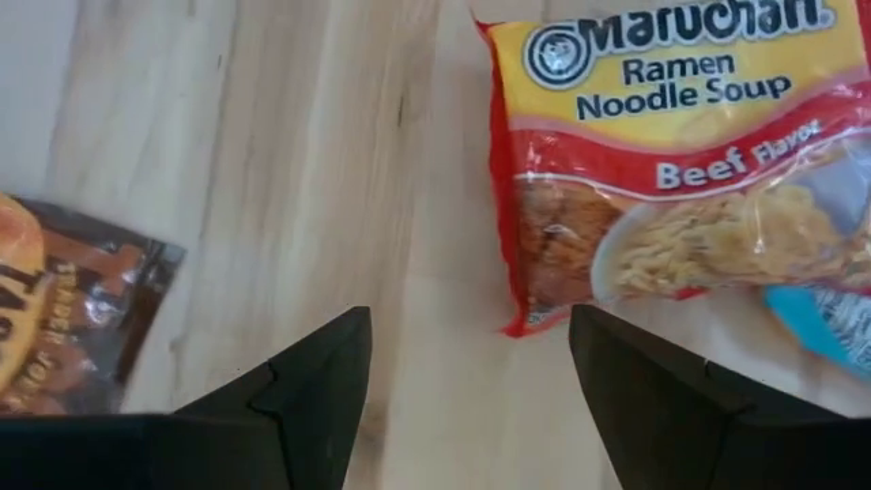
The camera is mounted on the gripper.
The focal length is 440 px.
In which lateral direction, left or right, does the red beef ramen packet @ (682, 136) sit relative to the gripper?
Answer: right
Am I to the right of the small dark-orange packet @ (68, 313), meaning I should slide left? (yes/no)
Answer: yes
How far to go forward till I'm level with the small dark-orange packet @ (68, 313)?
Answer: approximately 0.035 m
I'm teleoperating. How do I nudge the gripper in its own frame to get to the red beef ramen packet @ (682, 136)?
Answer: right: 0.070 m / up: 0.041 m / forward: 0.052 m
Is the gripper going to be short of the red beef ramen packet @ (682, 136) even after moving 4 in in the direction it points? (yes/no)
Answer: no
